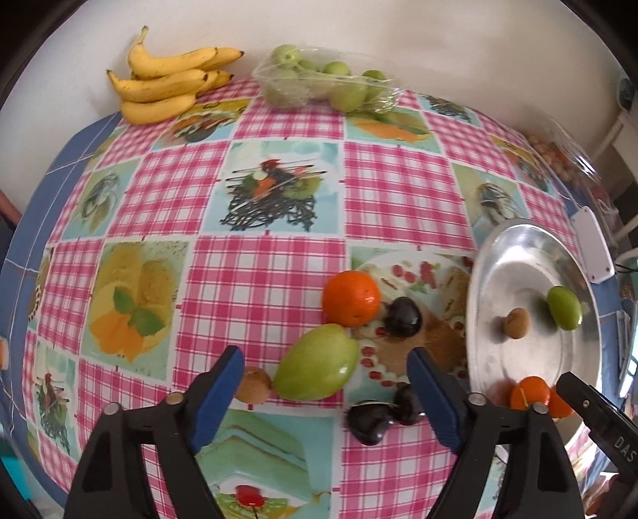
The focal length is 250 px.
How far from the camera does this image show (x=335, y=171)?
0.22 metres

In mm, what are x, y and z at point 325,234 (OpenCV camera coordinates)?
(2, -37, 191)

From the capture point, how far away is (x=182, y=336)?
15.7cm

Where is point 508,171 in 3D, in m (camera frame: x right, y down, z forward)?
(0.260, -0.154, 0.246)

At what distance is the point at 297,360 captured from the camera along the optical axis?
127mm

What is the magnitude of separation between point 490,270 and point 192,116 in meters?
0.41

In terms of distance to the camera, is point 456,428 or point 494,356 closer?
point 456,428

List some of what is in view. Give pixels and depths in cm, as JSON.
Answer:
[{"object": "dark plum", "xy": [403, 315], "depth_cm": 15.2}, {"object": "large green fruit", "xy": [317, 363], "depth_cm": 12.5}, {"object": "mandarin", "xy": [351, 298], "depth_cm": 14.1}, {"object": "small brown fruit", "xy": [253, 385], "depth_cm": 12.9}]

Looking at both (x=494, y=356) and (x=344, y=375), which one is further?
(x=494, y=356)

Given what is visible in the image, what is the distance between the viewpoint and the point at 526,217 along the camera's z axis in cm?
22.1

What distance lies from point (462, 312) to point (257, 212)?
0.19 meters

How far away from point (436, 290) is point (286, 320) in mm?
118

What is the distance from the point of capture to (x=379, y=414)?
0.418ft

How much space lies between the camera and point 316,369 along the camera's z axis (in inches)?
4.91

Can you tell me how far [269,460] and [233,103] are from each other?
0.41 m

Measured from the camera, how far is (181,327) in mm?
159

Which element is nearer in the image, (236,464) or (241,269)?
(236,464)

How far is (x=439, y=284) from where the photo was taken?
7.17 inches
